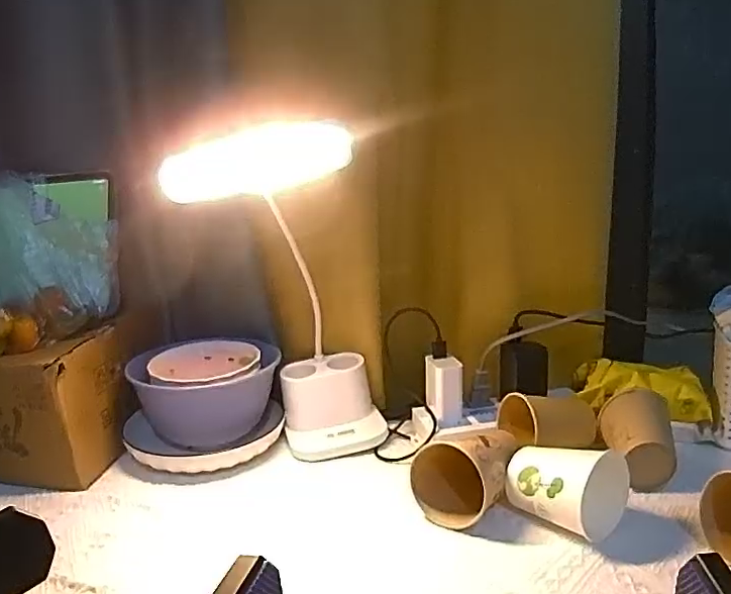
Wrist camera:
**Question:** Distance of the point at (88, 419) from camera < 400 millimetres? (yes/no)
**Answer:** No

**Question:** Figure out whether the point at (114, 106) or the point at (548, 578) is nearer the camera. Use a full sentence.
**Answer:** Out of the point at (548, 578) and the point at (114, 106), closest to the camera is the point at (548, 578).

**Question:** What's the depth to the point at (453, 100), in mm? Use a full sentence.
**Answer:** From the look of it, the point at (453, 100) is 597 millimetres from the camera.

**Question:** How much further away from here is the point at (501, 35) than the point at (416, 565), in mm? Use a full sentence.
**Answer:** The point at (501, 35) is farther from the camera than the point at (416, 565) by 130 millimetres.

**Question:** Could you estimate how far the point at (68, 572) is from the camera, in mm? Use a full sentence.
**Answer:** The camera's distance to the point at (68, 572) comes out to 417 millimetres.

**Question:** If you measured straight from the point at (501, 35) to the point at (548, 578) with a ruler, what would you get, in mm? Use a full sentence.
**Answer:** distance from the point at (501, 35) to the point at (548, 578) is roughly 479 millimetres

